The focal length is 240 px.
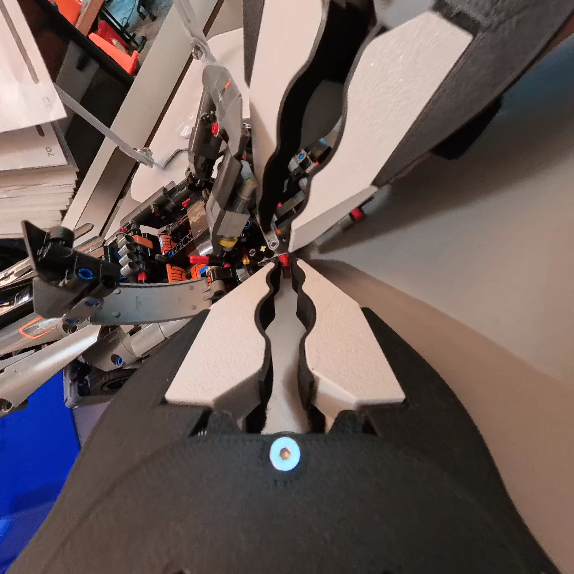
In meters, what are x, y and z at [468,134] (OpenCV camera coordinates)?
(0.065, -0.055, 0.087)

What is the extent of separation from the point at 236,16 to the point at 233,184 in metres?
0.340

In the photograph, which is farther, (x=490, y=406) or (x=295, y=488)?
(x=490, y=406)

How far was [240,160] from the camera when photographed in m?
0.104

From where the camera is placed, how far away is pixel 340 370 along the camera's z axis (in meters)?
0.071

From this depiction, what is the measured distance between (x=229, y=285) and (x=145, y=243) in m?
0.081

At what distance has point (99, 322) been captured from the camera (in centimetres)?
11.6

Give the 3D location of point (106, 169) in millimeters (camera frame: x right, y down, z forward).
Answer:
(-284, -185, 379)

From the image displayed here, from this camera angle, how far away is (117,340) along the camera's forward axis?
0.520ft

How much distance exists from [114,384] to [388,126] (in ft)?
0.757

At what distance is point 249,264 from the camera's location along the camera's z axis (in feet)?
0.512

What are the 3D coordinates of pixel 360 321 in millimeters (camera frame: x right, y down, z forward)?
(27, 13, 88)

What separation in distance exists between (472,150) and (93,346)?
0.260m

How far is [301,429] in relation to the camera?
13.7 cm

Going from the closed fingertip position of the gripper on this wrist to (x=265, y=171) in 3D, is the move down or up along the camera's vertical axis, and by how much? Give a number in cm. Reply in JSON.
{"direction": "up", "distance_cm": 3.9}

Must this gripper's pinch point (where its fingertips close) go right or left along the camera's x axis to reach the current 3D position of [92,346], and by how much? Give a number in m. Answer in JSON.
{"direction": "left", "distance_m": 0.132}

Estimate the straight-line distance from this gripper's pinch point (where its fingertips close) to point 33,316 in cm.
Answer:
16.3

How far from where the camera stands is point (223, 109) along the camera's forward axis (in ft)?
0.347

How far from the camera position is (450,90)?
2.54 inches

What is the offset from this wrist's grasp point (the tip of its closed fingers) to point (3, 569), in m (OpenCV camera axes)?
(-0.217, 0.231, 0.032)

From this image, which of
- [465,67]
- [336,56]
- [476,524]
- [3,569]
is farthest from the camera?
[3,569]

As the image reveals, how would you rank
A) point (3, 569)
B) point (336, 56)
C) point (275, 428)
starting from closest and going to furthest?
point (336, 56) → point (275, 428) → point (3, 569)

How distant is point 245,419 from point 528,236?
17.8cm

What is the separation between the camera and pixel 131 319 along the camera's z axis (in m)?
0.123

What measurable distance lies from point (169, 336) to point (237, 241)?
74mm

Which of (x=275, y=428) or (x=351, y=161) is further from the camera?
(x=275, y=428)

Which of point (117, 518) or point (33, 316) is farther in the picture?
point (33, 316)
